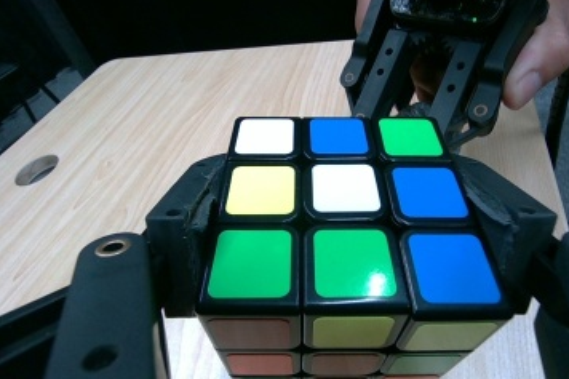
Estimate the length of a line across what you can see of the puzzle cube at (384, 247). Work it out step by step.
Physical span ≈ 6.0 cm
Edge pixels: (210, 247), (486, 247)
Span in pixels = 486 - 210 = 276 px
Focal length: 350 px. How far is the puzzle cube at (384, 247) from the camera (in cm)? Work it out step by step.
Depth = focal length · physical span / span in pixels = 350 · 6.0 / 276 = 7.6 cm
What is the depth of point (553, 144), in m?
0.275
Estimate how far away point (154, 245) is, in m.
0.072
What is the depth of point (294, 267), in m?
0.071
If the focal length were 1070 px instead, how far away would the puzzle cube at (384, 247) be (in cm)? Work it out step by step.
Depth = focal length · physical span / span in pixels = 1070 · 6.0 / 276 = 23.3 cm
